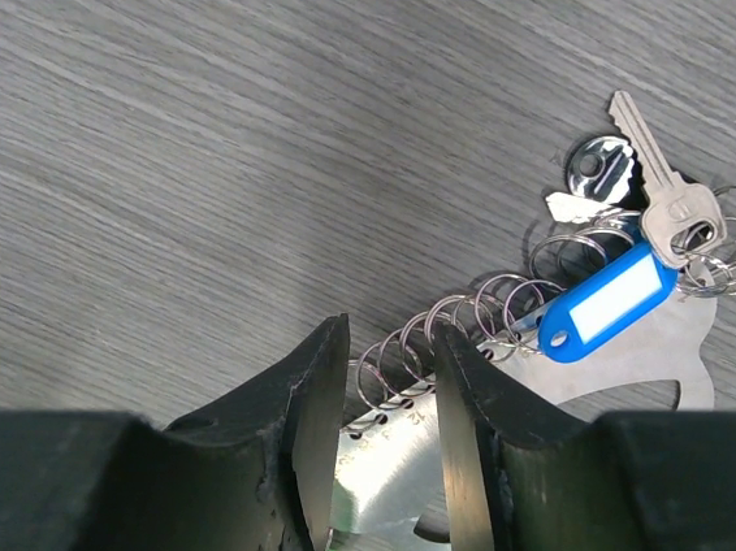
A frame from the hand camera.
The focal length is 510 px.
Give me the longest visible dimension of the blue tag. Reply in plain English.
Around 0.042 m long.
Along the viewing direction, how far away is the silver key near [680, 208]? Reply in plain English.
That's 0.143 m.
